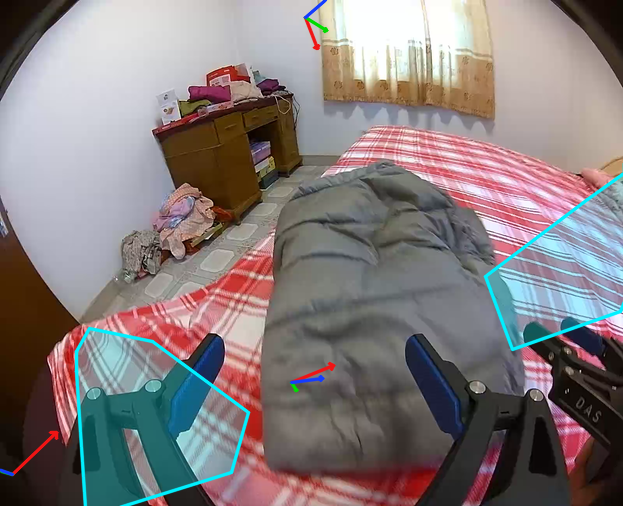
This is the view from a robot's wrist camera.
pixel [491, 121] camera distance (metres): 1.3
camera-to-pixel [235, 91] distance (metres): 1.3
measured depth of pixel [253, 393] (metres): 0.2
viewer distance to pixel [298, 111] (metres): 1.9
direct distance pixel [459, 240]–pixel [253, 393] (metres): 0.3
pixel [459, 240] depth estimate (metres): 0.3
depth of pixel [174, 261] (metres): 1.3
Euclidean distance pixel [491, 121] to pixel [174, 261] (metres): 2.7
